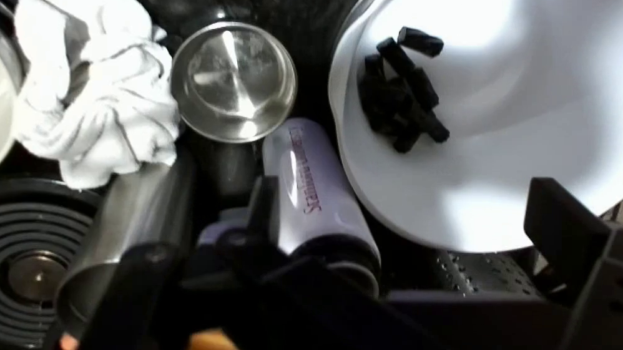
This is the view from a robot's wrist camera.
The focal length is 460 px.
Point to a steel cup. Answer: 235,82
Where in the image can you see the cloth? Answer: 100,84
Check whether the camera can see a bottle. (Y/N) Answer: Y.
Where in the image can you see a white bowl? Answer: 512,103
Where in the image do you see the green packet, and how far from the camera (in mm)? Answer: I can't find the green packet in this picture.
